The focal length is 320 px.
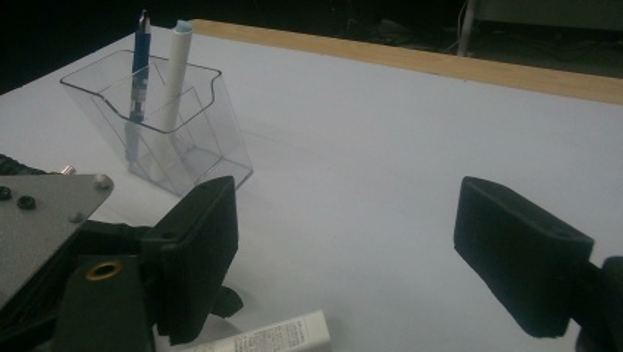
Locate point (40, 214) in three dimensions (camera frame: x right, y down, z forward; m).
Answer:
(-0.099, 0.014, 0.116)

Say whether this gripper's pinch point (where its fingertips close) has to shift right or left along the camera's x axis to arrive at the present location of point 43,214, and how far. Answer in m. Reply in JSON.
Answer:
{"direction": "left", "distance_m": 0.107}

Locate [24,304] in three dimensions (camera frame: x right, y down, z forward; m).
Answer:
(-0.112, 0.050, 0.123)

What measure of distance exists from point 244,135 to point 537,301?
1.026 ft

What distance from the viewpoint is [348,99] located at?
377 mm

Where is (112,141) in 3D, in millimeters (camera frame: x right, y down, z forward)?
(-177, -30, 283)

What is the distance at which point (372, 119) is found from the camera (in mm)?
345

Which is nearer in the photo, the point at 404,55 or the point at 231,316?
the point at 231,316

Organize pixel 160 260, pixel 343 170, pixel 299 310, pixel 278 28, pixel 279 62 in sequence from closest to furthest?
1. pixel 160 260
2. pixel 299 310
3. pixel 343 170
4. pixel 279 62
5. pixel 278 28

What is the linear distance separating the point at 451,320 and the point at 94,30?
3.402ft

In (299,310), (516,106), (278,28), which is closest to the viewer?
(299,310)

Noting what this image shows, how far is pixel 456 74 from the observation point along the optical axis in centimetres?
42.1

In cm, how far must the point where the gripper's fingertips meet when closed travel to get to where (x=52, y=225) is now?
10.5

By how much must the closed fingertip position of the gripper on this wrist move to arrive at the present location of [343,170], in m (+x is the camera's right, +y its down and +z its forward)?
(0.020, -0.011, 0.182)

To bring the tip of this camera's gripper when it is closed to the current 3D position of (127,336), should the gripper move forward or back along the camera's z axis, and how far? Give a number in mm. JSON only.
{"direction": "back", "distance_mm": 68}

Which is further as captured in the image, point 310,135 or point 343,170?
point 310,135

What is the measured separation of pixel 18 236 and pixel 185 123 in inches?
4.84

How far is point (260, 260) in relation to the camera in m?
0.24

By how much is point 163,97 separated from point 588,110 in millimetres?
402

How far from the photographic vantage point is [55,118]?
419 mm

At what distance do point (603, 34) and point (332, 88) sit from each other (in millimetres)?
2170

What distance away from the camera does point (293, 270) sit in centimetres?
22.7

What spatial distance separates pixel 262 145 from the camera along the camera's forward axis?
33.2 cm

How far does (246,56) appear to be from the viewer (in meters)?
0.49

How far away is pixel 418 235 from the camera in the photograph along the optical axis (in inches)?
9.32

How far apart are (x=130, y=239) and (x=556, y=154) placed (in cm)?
33.6

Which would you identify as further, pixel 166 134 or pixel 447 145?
pixel 447 145
